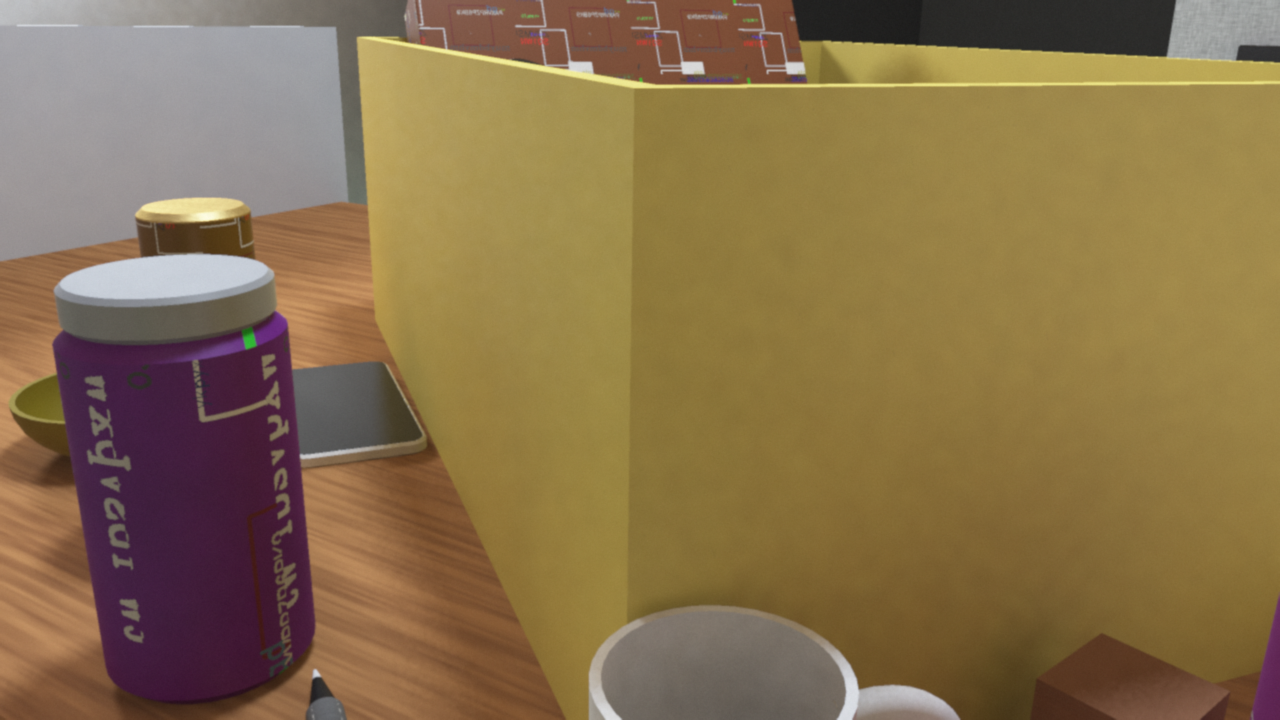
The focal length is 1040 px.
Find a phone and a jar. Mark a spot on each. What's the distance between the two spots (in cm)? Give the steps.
Phone: pixel (353, 415), depth: about 62.2 cm
Jar: pixel (186, 472), depth: about 34.1 cm
Gap in the image plane: about 2.3 cm
Depth gap = 62.2 - 34.1 = 28.1 cm
Total distance = sqrt(gap in the image plane^2 + depth gap^2) = sqrt(2.3^2 + 28.1^2) = 28.2 cm
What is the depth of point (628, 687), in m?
0.29
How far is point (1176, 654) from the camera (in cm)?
38.2
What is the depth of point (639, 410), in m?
0.27
